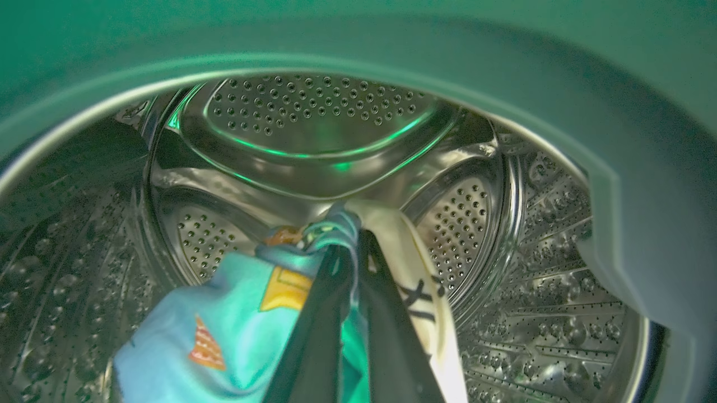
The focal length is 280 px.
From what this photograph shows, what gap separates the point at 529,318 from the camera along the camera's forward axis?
0.33m
